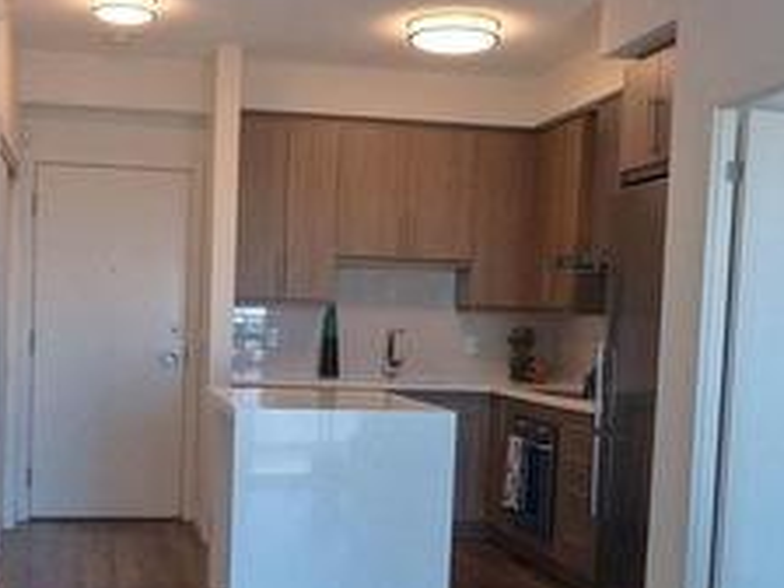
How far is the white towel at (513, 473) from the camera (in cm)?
528.9
